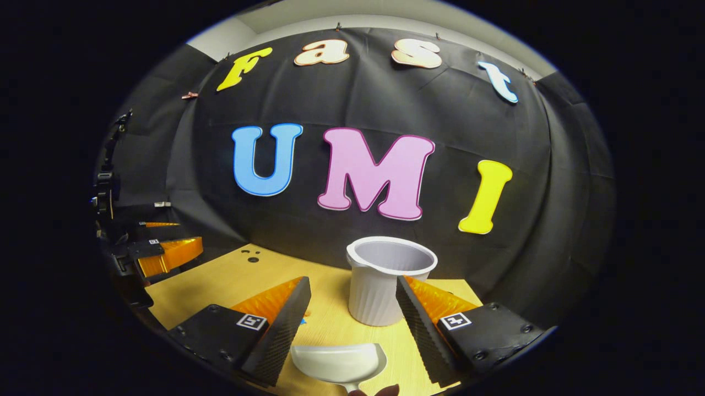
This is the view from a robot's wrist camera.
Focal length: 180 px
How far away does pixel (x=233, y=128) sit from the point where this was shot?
Approximately 0.620 metres.
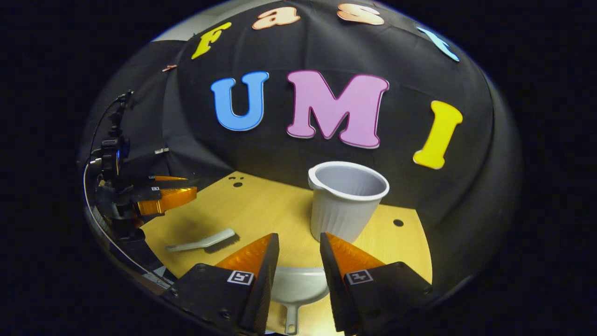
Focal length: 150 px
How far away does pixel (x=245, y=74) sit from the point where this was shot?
Approximately 0.463 metres.
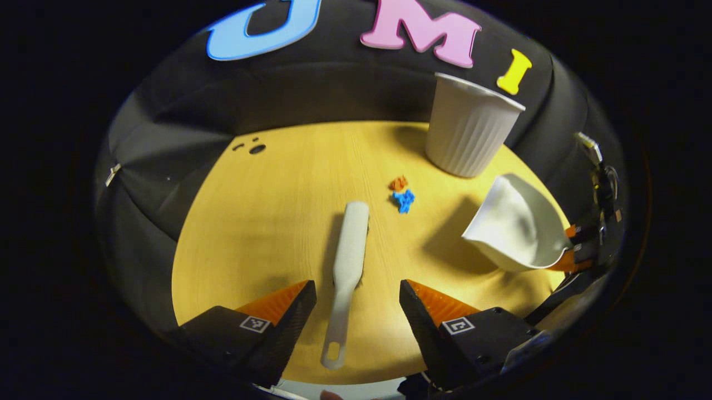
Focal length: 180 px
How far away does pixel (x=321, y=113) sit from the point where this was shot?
Approximately 0.419 metres.
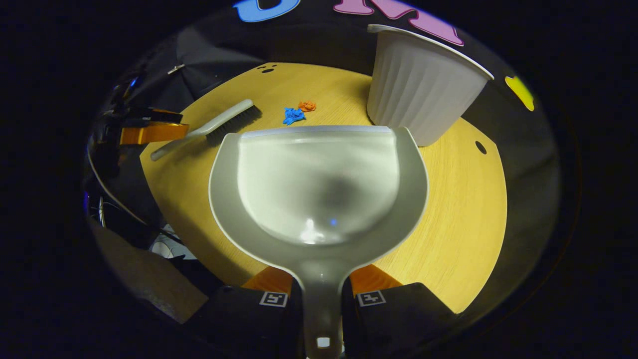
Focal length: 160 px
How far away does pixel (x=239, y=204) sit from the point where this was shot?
Approximately 0.144 metres.
